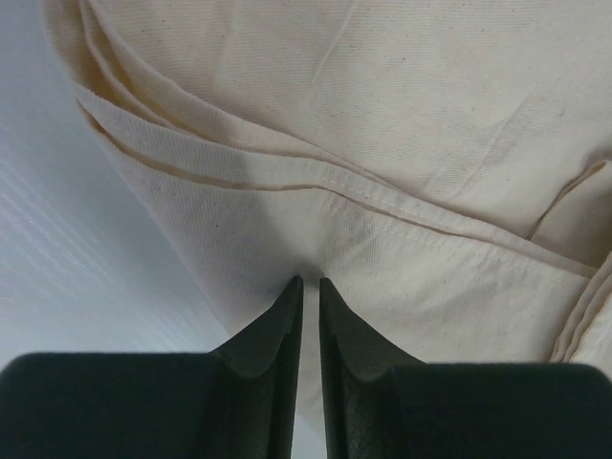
Operator: What depth does the camera see the spot at 397,67 at? I need it in inches. Digits only.
Robot: 4.5
Operator: Looking at this photo, would you say the spot at 15,224 is nearer to the camera than the spot at 156,312? Yes or no?
Robot: Yes
Operator: Give me the range from the camera to the spot at 589,43. I need it in inches. Digits only.
Robot: 5.1
